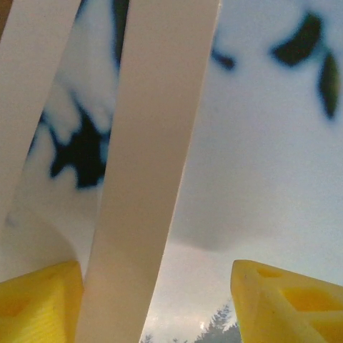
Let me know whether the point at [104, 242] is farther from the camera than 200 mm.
no

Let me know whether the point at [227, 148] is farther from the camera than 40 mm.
yes

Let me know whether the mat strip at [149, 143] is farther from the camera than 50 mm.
yes

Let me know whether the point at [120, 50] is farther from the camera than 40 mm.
yes

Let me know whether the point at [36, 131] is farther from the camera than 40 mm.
yes

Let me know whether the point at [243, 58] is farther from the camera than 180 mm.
no

